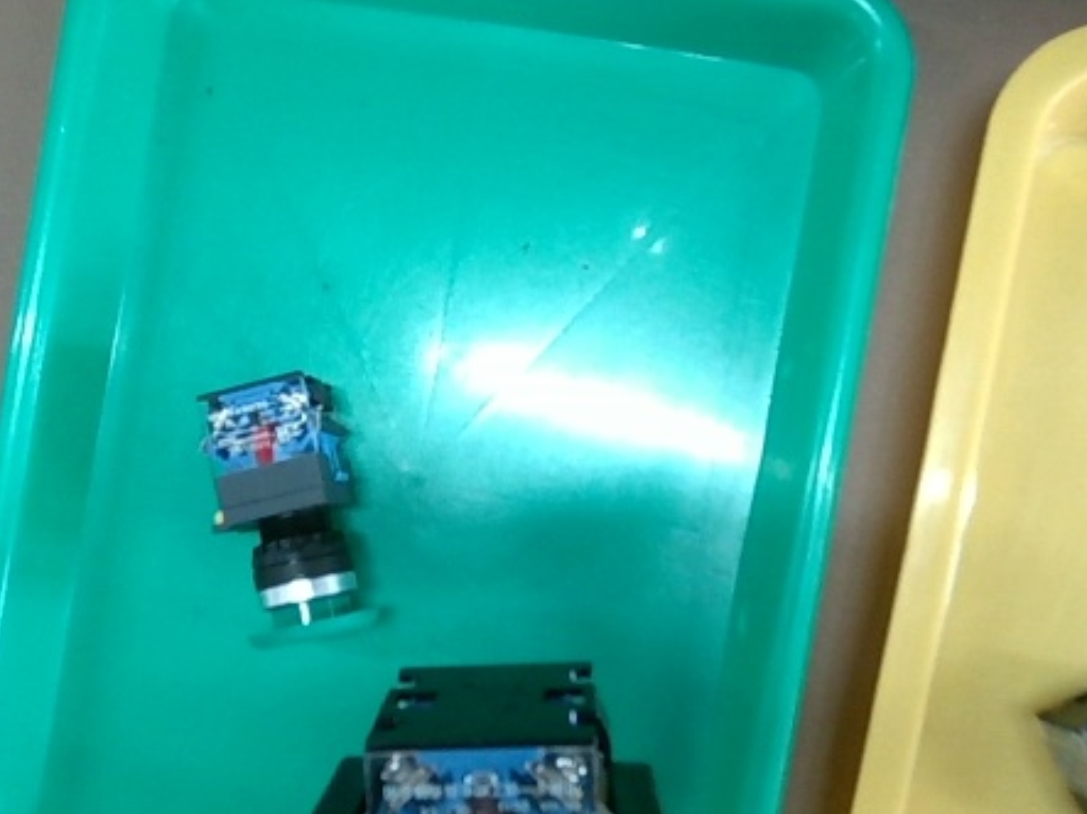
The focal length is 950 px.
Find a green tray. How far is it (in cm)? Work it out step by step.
Location: (538, 187)
Edge pixels: (5, 389), (828, 526)
Size in pixels = sqrt((828 - 5)^2 + (526 - 389)^2) = 834 px
True size: about 24.8 cm
Distance = focal length * true size / size in pixels = 950 * 24.8 / 834 = 28.2 cm
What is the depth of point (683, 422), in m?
0.298
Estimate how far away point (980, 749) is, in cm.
29.4
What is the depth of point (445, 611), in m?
0.303
